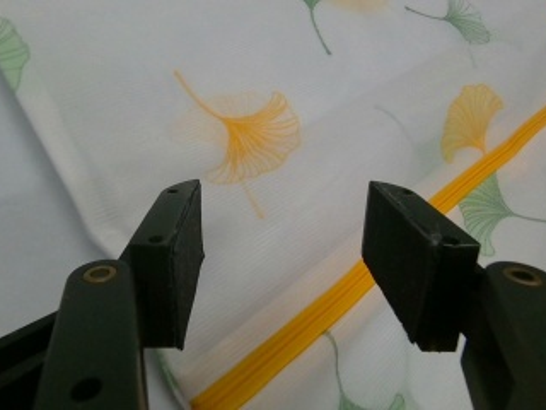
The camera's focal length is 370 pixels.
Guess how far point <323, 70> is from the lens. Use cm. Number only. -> 19.2
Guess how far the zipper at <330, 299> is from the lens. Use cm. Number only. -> 16.2
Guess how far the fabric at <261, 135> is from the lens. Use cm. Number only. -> 17.0
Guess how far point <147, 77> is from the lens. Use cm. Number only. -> 15.7
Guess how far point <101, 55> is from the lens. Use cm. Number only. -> 15.1
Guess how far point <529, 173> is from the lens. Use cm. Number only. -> 22.8
